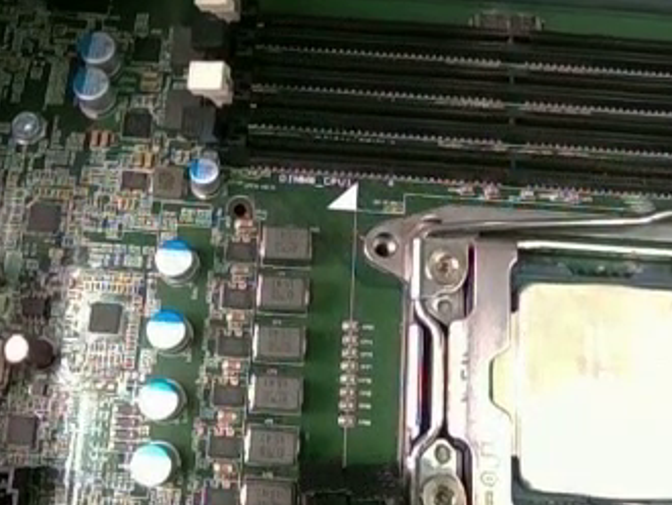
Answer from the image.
Operator: Say the depth of the thin bright lever located at (x=587, y=220). (Unit: centimetres)
It may not be in the frame, in which case answer "unknown".
Robot: 18.0 cm, roughly.
Operator: What is the distance between the spot at pixel (x=605, y=68) and the green motherboard located at (x=318, y=298), measured point to point? (Unit: centimetres)
It may not be in the frame, in which case answer "unknown".
Robot: roughly 8.7 cm
Operator: Give a pixel on the cpu cover, and its distance along the optical axis in centimetres. It may not be in the frame, in which case answer "unknown".
Robot: (x=436, y=379), 16.8 cm
